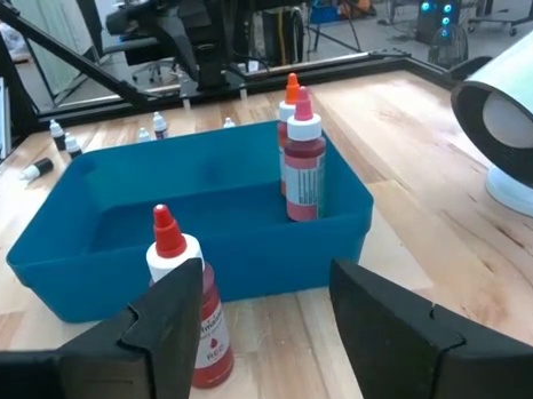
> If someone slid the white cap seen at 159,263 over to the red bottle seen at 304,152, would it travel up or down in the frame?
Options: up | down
up
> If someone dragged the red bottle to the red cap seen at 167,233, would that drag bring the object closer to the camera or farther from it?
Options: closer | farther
closer
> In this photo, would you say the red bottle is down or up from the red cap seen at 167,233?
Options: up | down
up
